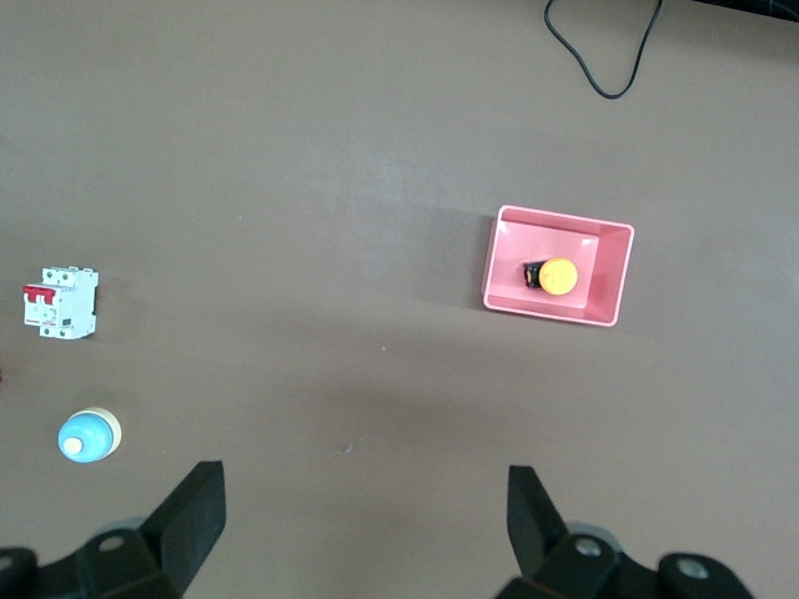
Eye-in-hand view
Width across the yellow cap near column 558, row 271, please. Answer in cm. Tell me briefly.
About 3.9 cm across.

Checking: how far is the pink square plastic bin near column 526, row 236 from my camera right now, in cm? Tell me briefly.
That's 57.2 cm.

Guess how far the yellow cap near column 558, row 271 is from the lens. Answer in cm. Tell me briefly.
About 49.6 cm from the camera.

